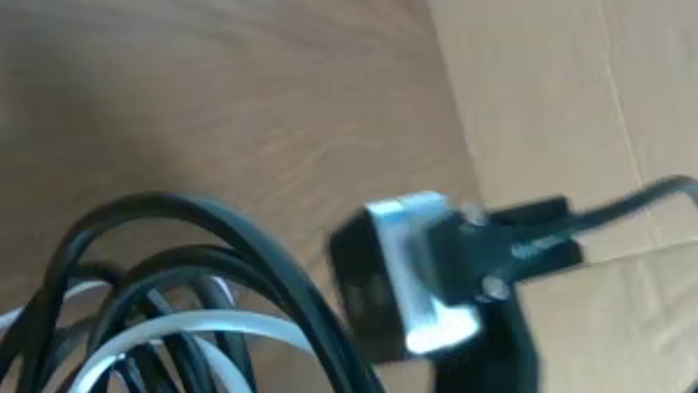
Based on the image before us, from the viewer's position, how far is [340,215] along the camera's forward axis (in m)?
0.55

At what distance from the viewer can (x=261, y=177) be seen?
1.576ft

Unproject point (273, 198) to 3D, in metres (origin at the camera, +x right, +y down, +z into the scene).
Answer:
(-0.047, 0.003, 0.485)

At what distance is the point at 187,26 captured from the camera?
45.7 cm

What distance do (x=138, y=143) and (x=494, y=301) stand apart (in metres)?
0.26

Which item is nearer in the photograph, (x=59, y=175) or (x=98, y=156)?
(x=59, y=175)

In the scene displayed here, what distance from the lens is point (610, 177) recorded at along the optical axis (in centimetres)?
77.2

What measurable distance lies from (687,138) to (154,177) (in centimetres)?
55.2

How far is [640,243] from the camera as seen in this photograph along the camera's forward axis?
2.526 feet

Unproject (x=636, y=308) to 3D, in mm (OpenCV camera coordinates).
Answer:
(306, 119, 776)

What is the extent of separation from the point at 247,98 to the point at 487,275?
330mm

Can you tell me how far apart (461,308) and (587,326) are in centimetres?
66.8

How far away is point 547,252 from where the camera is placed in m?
0.19

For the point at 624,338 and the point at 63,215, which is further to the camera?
the point at 624,338

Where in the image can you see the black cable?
[350, 391]

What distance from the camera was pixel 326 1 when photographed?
62.5 centimetres

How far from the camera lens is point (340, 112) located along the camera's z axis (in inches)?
23.45

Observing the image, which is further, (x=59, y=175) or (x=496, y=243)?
(x=59, y=175)
